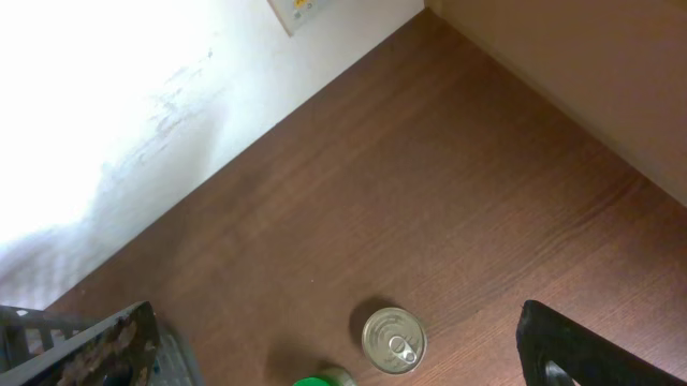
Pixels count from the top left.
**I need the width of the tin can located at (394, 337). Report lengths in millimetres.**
Close to 75 mm.

